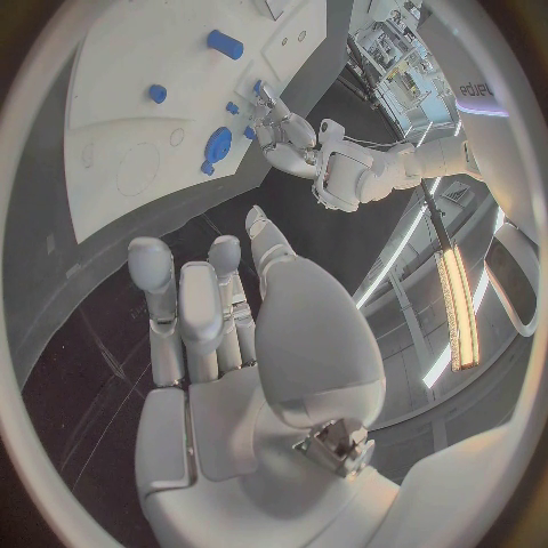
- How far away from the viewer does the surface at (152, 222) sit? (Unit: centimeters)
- 23.0 cm
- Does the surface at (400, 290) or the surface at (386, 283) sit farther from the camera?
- the surface at (386, 283)
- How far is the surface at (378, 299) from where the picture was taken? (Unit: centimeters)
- 212.3 cm
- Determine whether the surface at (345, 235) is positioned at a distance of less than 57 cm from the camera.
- no
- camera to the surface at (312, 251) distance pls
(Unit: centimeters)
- 118.1 cm
